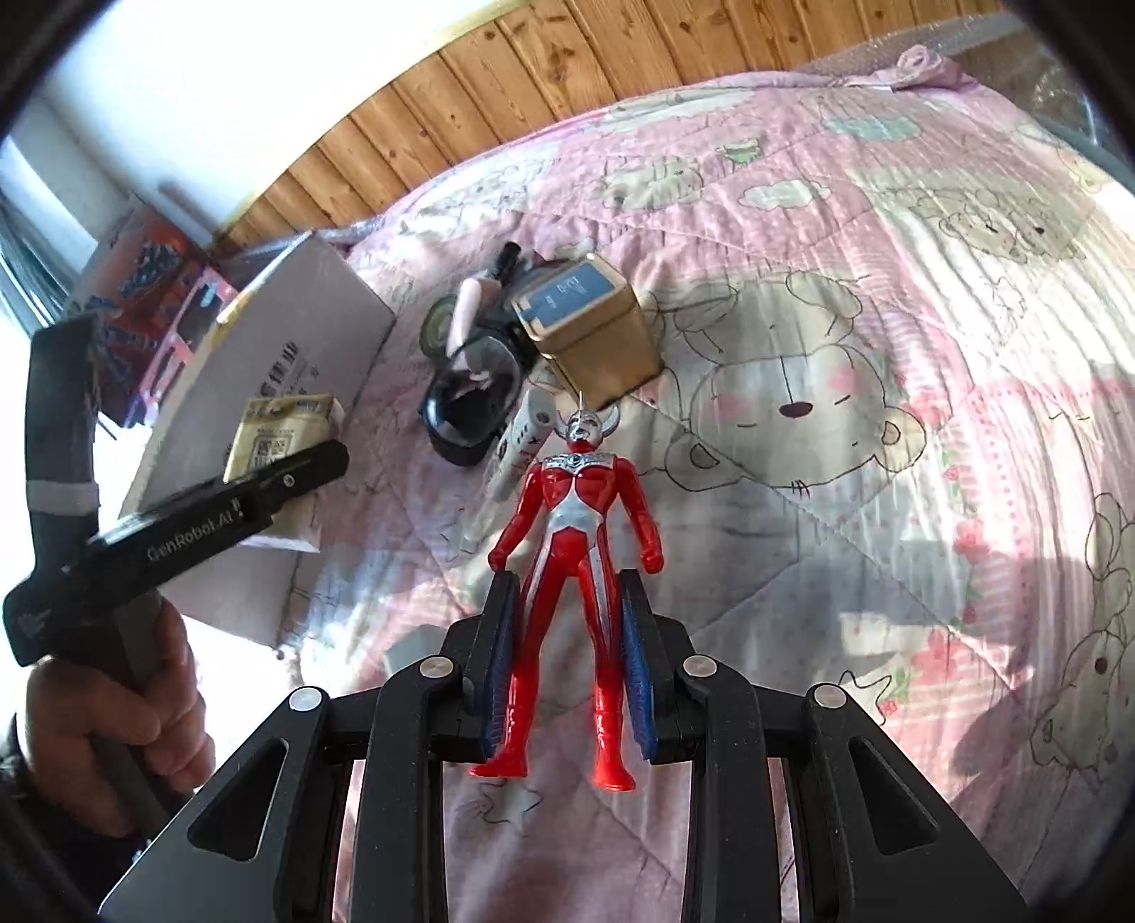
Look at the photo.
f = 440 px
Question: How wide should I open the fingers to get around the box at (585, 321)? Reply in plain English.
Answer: The width across the box at (585, 321) works out to 4.6 cm.

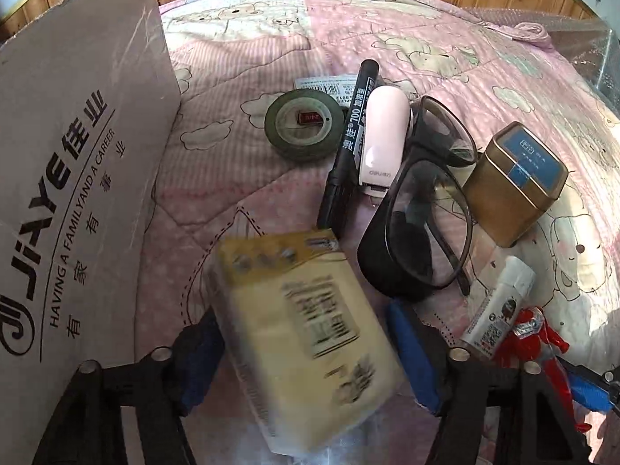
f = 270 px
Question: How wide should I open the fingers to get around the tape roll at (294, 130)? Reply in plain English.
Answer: The width across the tape roll at (294, 130) works out to 4.8 cm.

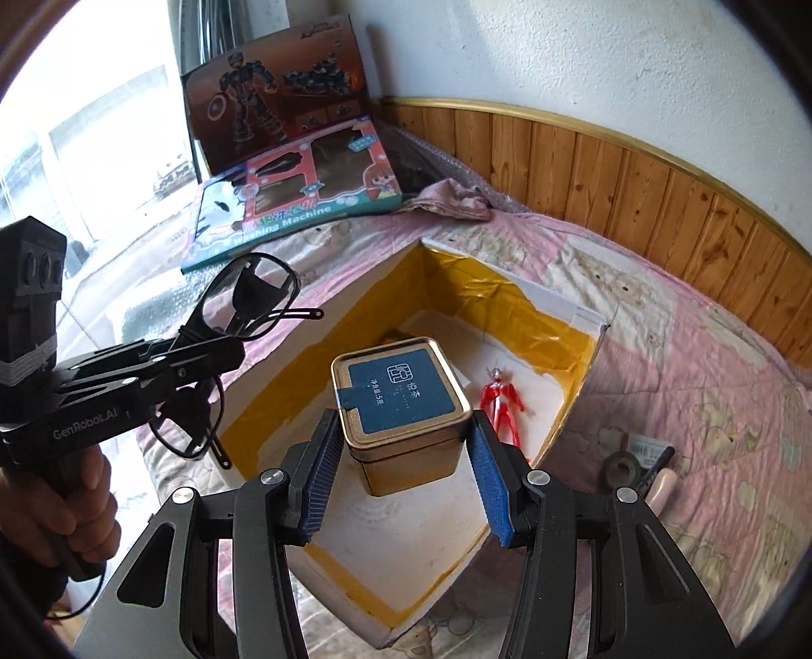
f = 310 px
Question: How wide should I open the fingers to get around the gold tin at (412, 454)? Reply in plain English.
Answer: The width across the gold tin at (412, 454) works out to 4.6 cm.

